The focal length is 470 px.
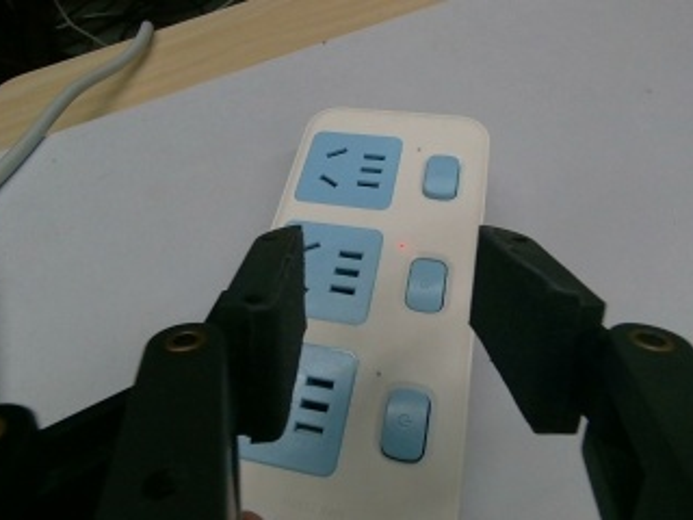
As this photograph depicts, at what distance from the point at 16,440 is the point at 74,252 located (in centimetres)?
16.2

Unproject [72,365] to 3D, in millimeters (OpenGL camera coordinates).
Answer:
(-101, -39, -175)

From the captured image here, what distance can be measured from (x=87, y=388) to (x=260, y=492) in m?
0.088

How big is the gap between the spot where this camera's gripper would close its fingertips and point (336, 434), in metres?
0.043

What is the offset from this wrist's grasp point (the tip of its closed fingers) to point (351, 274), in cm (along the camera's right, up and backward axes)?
(-1.1, 0.3, -3.6)

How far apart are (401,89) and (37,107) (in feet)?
0.728

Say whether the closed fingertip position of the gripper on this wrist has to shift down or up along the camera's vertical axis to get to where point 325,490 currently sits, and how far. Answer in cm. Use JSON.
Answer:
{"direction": "down", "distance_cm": 5.0}

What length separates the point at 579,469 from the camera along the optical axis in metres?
0.138

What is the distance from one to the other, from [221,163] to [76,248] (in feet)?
0.235

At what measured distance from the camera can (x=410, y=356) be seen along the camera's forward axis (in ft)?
0.434

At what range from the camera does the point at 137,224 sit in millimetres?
206

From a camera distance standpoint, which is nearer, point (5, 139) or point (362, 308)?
point (362, 308)

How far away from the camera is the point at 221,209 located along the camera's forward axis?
0.204 meters

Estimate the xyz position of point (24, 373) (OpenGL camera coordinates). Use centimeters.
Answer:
(-11.9, -4.2, -17.6)

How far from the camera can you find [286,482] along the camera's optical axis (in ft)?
0.392

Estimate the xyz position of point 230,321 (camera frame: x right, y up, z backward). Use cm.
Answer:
(-1.9, -1.0, -7.8)

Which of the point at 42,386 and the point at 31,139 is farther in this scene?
the point at 31,139

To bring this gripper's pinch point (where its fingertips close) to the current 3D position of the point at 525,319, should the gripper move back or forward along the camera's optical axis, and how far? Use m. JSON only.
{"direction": "back", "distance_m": 0.029}

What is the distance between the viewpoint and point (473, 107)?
0.713ft

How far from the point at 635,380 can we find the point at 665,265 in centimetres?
13.2

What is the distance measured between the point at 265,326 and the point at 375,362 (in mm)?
61

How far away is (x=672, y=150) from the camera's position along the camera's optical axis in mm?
192

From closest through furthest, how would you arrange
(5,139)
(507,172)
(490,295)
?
(490,295)
(507,172)
(5,139)

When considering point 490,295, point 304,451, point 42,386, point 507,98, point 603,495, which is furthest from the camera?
point 507,98

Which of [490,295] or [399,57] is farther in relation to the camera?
[399,57]

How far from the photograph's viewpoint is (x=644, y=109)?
20.5 centimetres

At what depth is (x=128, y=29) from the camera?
1.310m
